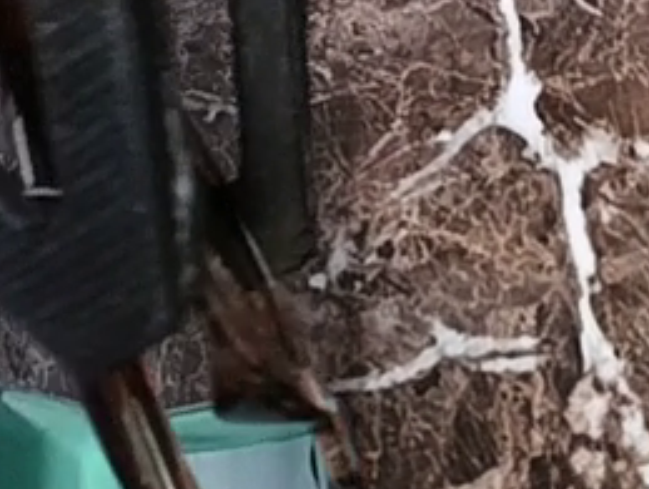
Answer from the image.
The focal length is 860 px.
point 489,440 camera range = 21.0 cm
viewer distance to point 134,99 = 8.4 cm
point 387,31 range from camera = 26.1 cm
